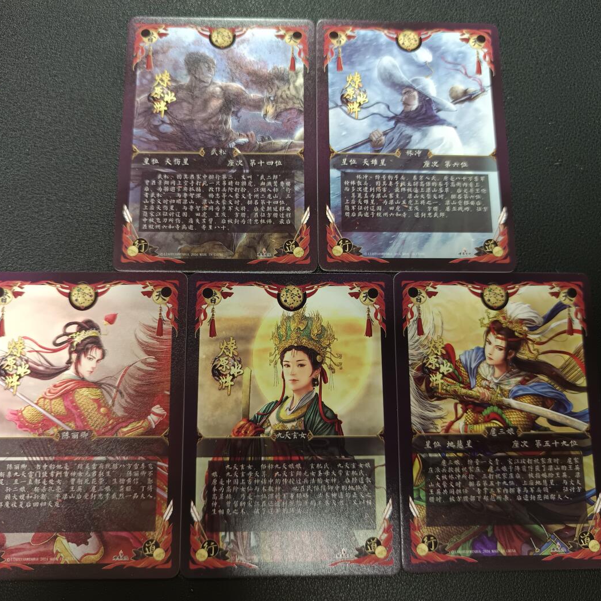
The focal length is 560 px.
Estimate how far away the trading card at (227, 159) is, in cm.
18.1
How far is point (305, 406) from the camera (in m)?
0.166
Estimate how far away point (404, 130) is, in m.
0.182
